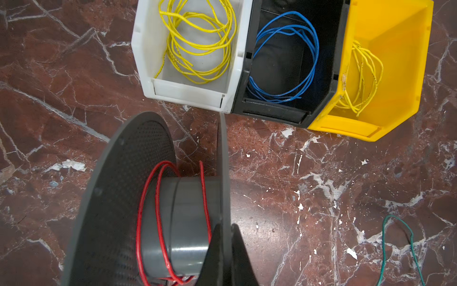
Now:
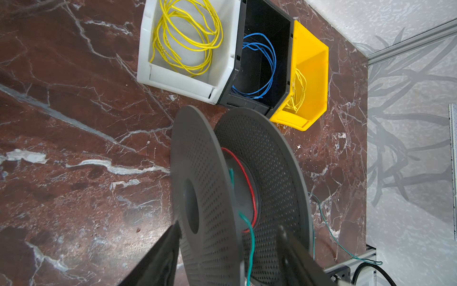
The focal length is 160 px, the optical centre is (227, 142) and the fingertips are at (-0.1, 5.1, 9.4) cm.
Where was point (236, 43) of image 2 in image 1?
[246, 37]
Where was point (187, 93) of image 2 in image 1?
[195, 104]
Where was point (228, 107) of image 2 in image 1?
[246, 115]
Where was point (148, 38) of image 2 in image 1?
[142, 53]
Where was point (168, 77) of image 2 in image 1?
[172, 90]
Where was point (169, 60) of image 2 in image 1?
[181, 68]
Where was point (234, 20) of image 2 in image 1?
[245, 6]
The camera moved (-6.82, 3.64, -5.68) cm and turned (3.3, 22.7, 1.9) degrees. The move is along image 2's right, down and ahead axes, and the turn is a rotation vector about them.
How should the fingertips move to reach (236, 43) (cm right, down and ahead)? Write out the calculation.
Match in image 1: (246, 37)
Lens distortion: small
With the camera's turn undone = (246, 37) rotated by (-3.3, -22.7, -1.9) degrees = (178, 47)
Parallax in x = 178 − 236 = -58 px
Pixels from centre = 178 − 227 = -49 px
Depth = (focal length × move right − pixels from centre × move ahead) ÷ parallax = (160 × (-6.82) − (-49) × (-5.68)) ÷ (-58) = (-1091.2 − 278.32) ÷ (-58) = -1369.52 ÷ (-58) = 23.6 cm
Right of the camera ≈ 1.3 cm
Down from the camera ≈ -13.6 cm
Offset = (right, down, depth) − fingertips = (1.3, -13.6, 23.6) − (-0.1, 5.1, 9.4) = (1.4, -18.7, 14.2) cm
Would the fingertips close on that exact spot? no
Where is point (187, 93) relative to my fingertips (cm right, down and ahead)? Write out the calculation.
Match in image 1: (195, 104)
Lens distortion: small
With the camera's turn undone = (195, 104) rotated by (-3.3, -22.7, -1.9) degrees = (119, 110)
Parallax in x = 119 − 187 = -68 px
Pixels from centre = 119 − 227 = -108 px
Depth = (focal length × move right − pixels from centre × move ahead) ÷ parallax = (160 × (-6.82) − (-108) × (-5.68)) ÷ (-68) = (-1091.2 − 613.44) ÷ (-68) = -1704.64 ÷ (-68) = 25.1 cm
Right of the camera ≈ -6.3 cm
Down from the camera ≈ -7.1 cm
Offset = (right, down, depth) − fingertips = (-6.3, -7.1, 25.1) − (-0.1, 5.1, 9.4) = (-6.2, -12.2, 15.7) cm
Would the fingertips close on that exact spot? no
